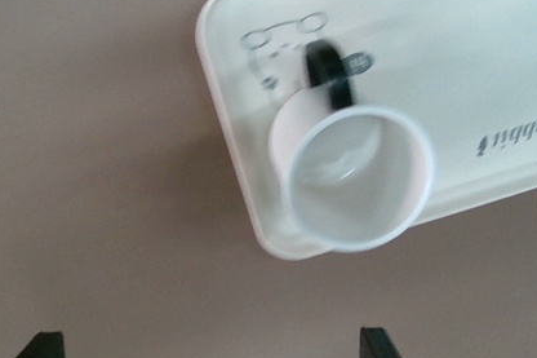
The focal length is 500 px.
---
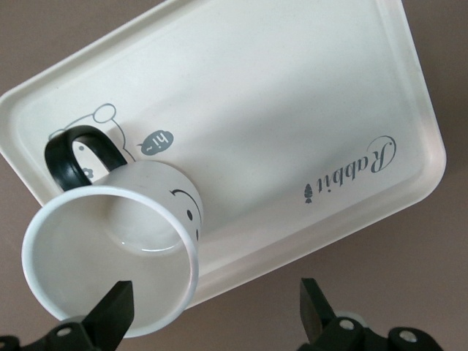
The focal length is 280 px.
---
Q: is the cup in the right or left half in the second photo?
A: left
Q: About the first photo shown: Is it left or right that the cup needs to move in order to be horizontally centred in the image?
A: left
